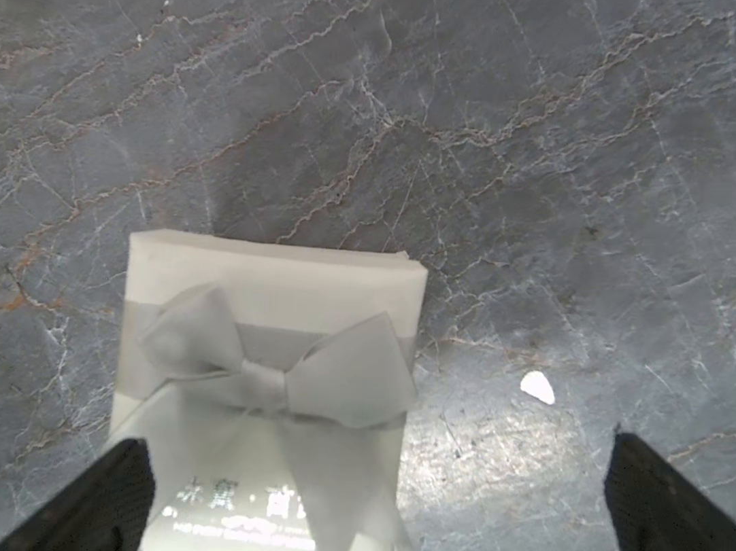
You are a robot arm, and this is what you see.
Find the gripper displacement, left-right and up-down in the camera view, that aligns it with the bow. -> left: 0.006 m and up: 0.005 m
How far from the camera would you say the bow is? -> roughly 0.107 m
